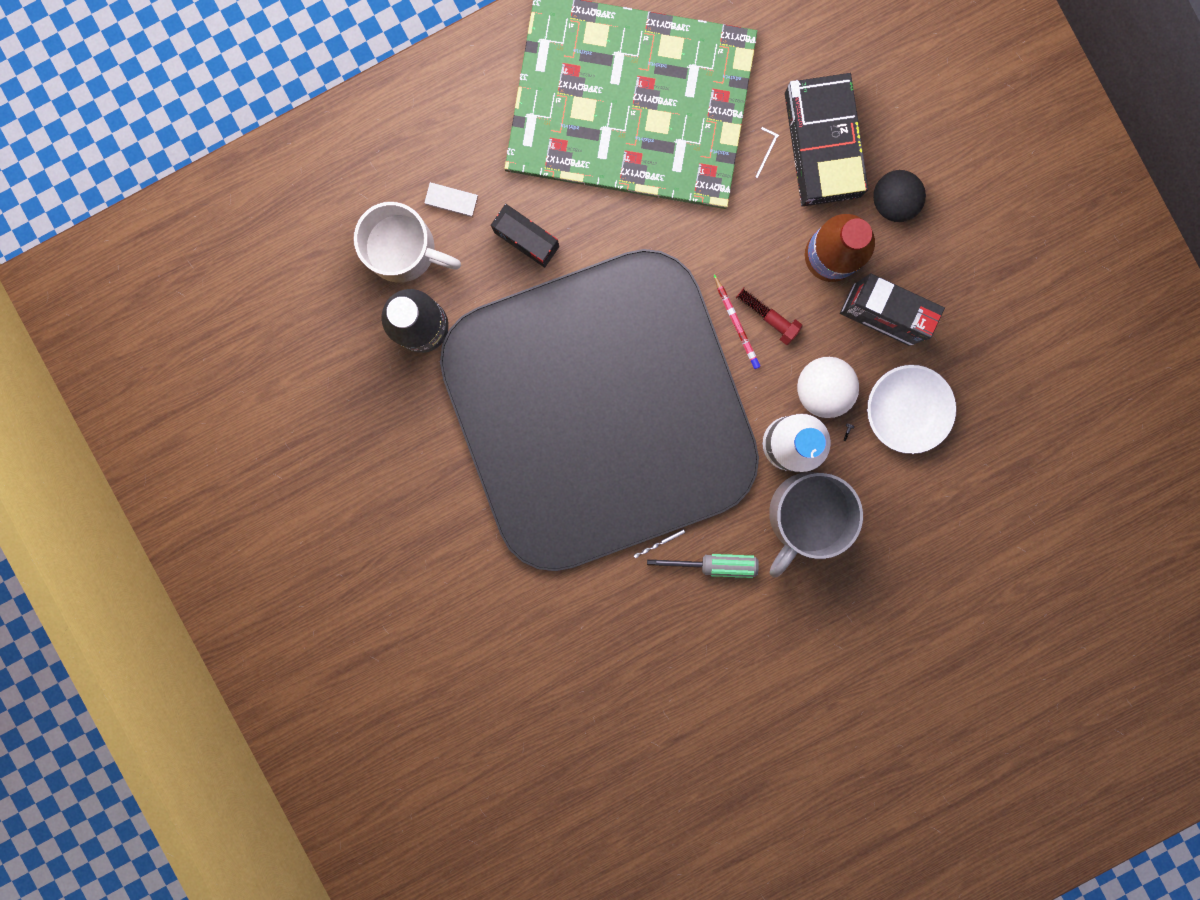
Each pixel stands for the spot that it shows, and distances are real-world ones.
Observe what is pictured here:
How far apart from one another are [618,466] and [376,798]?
17.86 inches

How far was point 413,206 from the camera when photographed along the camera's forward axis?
2345mm

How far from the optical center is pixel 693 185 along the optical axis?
232.0cm

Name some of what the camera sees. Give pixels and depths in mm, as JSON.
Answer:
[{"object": "screwdriver", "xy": [718, 565], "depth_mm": 2322}]

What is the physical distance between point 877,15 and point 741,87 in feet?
0.574

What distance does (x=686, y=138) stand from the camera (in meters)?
2.320

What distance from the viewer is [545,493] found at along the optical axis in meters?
2.342

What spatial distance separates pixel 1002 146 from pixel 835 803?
0.748m

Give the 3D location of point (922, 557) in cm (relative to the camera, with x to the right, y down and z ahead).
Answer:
(35.6, 11.9, 234.5)

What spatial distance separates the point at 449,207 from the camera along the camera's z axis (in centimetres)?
232.8

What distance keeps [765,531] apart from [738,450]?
94mm

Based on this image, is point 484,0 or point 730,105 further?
point 484,0

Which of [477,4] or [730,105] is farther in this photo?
[477,4]

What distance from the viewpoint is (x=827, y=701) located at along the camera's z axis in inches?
92.30

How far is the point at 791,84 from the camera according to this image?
227.0 centimetres

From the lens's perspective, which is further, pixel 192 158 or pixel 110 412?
pixel 192 158

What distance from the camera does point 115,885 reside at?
2.946 meters

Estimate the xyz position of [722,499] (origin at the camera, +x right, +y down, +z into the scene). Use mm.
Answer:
(135, 55, 2342)
